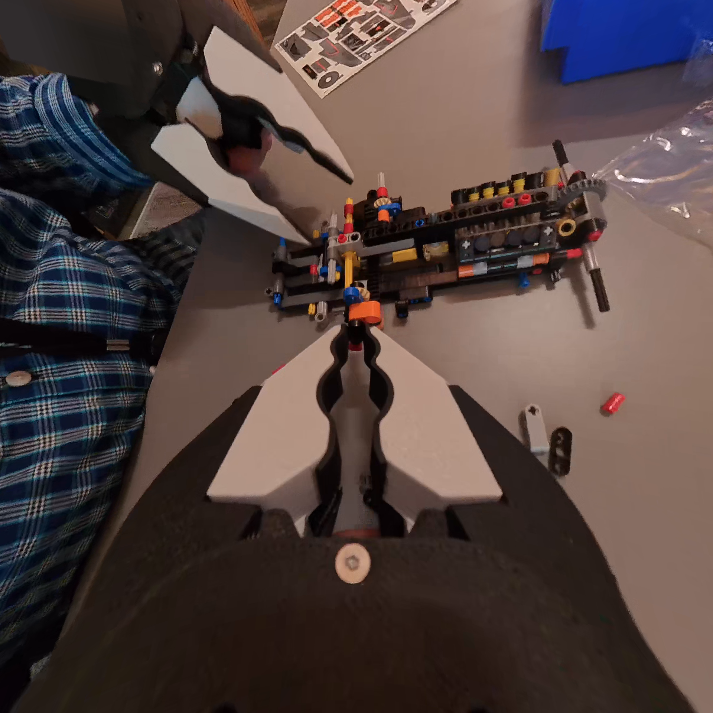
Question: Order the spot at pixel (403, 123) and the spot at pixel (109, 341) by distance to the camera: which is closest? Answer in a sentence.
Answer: The spot at pixel (403, 123) and the spot at pixel (109, 341) differ in depth, and the closer of them is the spot at pixel (109, 341).

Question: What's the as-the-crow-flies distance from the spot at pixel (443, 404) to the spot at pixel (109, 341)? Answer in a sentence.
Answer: The actual distance between the spot at pixel (443, 404) and the spot at pixel (109, 341) is close to 0.246 m.

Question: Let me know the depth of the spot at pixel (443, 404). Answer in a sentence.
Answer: From where the picture was taken, the spot at pixel (443, 404) is about 0.088 m away.

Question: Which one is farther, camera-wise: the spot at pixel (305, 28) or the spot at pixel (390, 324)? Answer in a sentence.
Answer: When the spot at pixel (305, 28) and the spot at pixel (390, 324) are compared by camera distance, the farther is the spot at pixel (305, 28).

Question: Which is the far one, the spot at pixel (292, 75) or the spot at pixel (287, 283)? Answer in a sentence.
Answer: Of the spot at pixel (292, 75) and the spot at pixel (287, 283), the one with the larger depth is the spot at pixel (292, 75).

